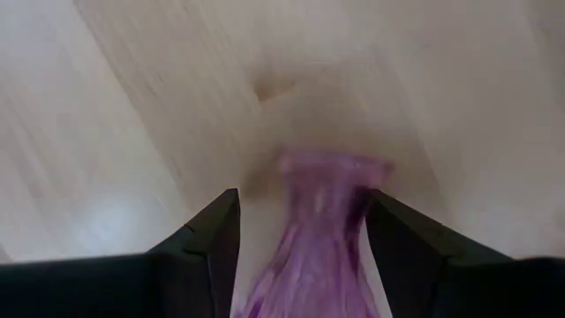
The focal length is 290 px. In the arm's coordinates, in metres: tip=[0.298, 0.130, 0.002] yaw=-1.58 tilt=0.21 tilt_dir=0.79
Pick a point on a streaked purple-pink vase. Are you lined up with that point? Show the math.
Streaked purple-pink vase: pixel (313, 238)
Spot straight below the gripper: (310, 201)
Offset right in the picture ≈ 0.001 m
Offset up in the picture ≈ -0.016 m
Picture right, in the arm's axes = (cos(yaw), sin(yaw)) = (cos(-1.58), sin(-1.58)) = (-0.009, -1.000)
Picture up, in the arm's axes = (-sin(yaw), cos(yaw)) = (1.000, -0.009)
Move = offset right × picture right + offset up × picture up = 0.001 × (-0.009, -1.000) + (-0.016) × (1.000, -0.009) = (-0.016, -0.001) m
Goal = tip + move = (0.298, 0.130) + (-0.016, -0.001) = (0.282, 0.129) m
Length of the move = √((-0.016)² + (-0.001)²) = 0.016 m
Lined up (within 0.02 m)? 0.016 < 0.02, so yes
